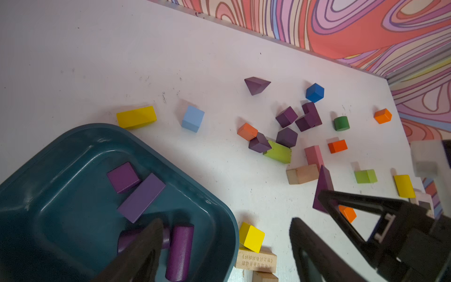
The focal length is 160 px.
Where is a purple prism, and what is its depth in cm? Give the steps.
Location: (257, 85)
Opposite edges: (248, 88), (265, 80)
Size in pixels = sqrt((265 - 248)^2 + (88 - 80)^2) = 19 px
Physical size ≈ 3.9 cm
Depth = focal length * physical size / size in pixels = 160 * 3.9 / 19 = 32.8 cm
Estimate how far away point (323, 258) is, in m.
0.065
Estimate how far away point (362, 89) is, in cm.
53.6
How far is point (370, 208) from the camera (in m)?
0.169
